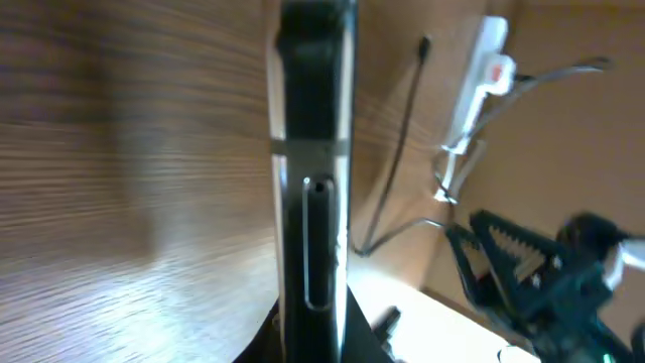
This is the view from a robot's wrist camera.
The surface at <30, 241> — depth?
9.9 centimeters
Camera-to-surface at <554, 207> range?
75.9 centimeters
The surface at <409, 160> closer than 20 centimeters to the lens? Write 1 for yes and 0 for no.
0
Compared with the surface at <474, 331>, is the surface at <379, 41> closer to the camera? Write 1 for yes and 0 for no.
1
